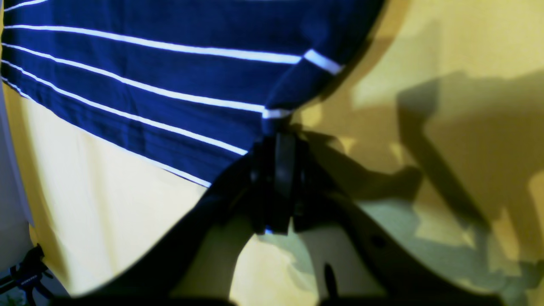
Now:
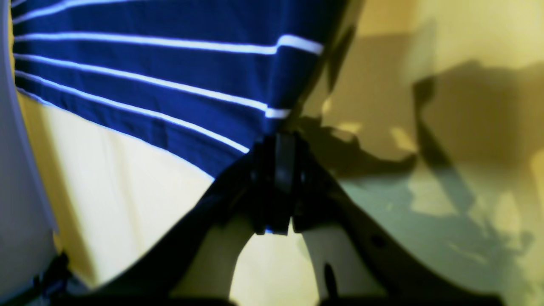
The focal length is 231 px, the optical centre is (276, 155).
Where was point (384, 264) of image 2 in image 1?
on the gripper
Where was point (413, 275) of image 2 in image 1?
on the gripper
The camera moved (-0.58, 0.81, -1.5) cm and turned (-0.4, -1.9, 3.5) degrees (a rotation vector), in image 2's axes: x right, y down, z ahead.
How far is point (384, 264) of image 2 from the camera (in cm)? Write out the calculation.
In image 1: it moves with the camera, so can't triangulate
Depth by eye ≈ 5.4 cm
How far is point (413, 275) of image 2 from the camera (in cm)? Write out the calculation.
In image 1: it moves with the camera, so can't triangulate
Depth by eye ≈ 5.1 cm
